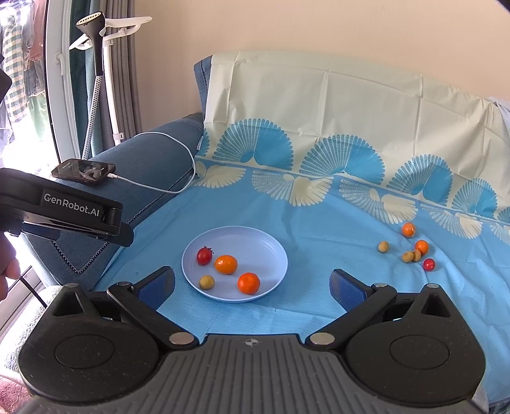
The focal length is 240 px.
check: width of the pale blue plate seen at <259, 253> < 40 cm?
Yes.

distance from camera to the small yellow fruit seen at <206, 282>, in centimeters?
Around 37.9 cm.

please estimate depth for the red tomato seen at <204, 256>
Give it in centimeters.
Around 42.8 cm.

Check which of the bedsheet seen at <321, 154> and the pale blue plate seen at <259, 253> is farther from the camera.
The bedsheet.

